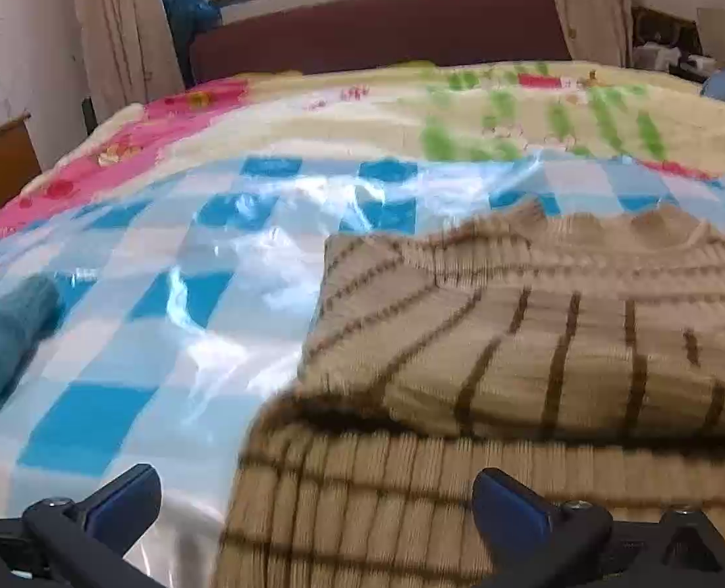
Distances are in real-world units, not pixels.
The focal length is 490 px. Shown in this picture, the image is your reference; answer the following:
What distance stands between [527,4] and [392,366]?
1988 mm

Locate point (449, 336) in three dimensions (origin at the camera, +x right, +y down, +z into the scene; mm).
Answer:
(36, 17, 201)

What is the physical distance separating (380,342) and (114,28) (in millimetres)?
2236

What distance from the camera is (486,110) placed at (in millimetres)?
555

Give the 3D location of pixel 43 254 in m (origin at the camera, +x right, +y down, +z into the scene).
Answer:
(-0.259, -0.041, 0.340)

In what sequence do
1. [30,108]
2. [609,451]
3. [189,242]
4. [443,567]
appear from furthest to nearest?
1. [30,108]
2. [189,242]
3. [609,451]
4. [443,567]

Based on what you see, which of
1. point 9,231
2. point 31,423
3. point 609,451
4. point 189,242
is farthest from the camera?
point 9,231

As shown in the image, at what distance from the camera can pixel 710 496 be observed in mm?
126

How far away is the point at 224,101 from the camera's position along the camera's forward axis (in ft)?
3.435

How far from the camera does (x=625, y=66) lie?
155.8 cm

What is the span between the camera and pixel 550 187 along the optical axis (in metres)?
0.368

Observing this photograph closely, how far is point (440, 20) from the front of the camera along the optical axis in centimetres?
173.9

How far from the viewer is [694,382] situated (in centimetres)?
14.5

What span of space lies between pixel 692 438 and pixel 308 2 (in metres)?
2.235

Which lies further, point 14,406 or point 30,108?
point 30,108

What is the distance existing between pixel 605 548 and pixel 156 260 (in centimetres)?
31.6

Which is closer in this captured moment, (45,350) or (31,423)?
(31,423)

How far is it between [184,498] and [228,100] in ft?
3.510

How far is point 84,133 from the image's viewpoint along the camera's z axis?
1.989 metres

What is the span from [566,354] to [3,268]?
433mm

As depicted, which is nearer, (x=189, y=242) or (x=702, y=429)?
(x=702, y=429)

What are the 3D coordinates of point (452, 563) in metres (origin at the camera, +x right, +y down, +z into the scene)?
(0.028, 0.077, 0.126)

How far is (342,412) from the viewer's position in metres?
0.172
